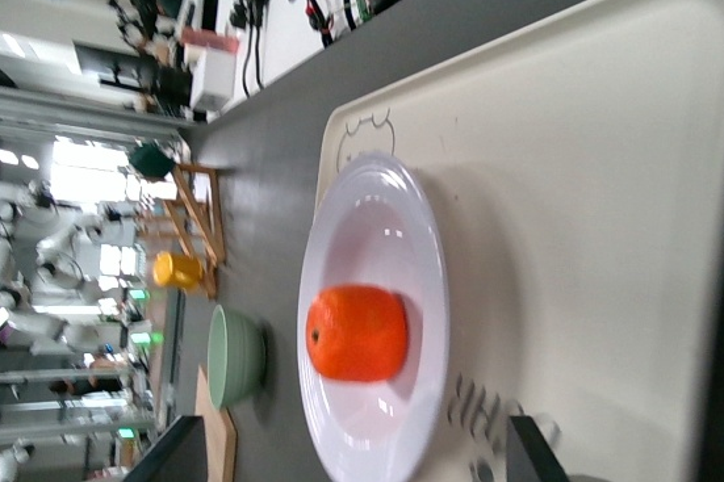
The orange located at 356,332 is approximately 2.6 in in width.
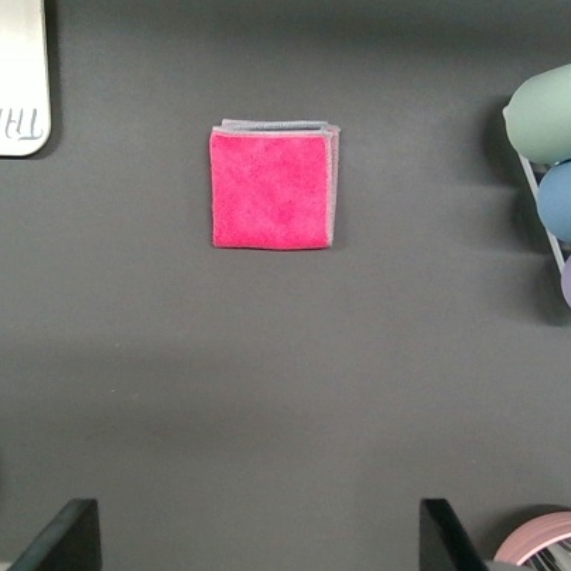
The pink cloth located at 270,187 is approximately 4.8 in in width.
